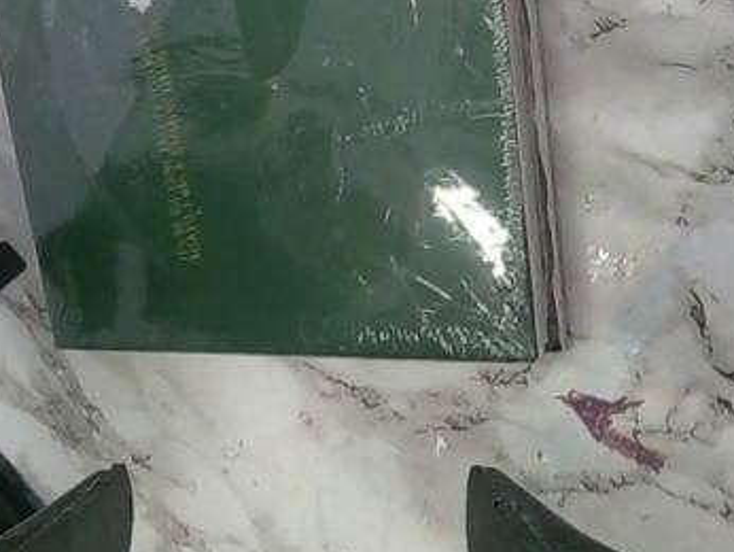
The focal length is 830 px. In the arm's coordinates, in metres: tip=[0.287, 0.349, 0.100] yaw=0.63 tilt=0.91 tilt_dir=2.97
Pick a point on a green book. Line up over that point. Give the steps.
Green book: pixel (272, 79)
Where the gripper would land: (532, 386)
Gap right in the image ≈ -0.069 m
Gap up in the image ≈ 0.076 m
Image right, in the arm's axes = (cos(yaw), sin(yaw)) = (cos(0.63), sin(0.63)) = (0.808, 0.589)
Image up, in the arm's axes = (-sin(yaw), cos(yaw)) = (-0.589, 0.808)
Move = gap right × image right + gap up × image up = -0.069 × (0.808, 0.589) + 0.076 × (-0.589, 0.808) = (-0.101, 0.021) m
Goal = tip + move = (0.287, 0.349) + (-0.101, 0.021) = (0.186, 0.370) m
Distance to move = √((-0.101)² + 0.021²) = 0.103 m
Already lined up (within 0.02 m)? 0.103 ≥ 0.02, so no
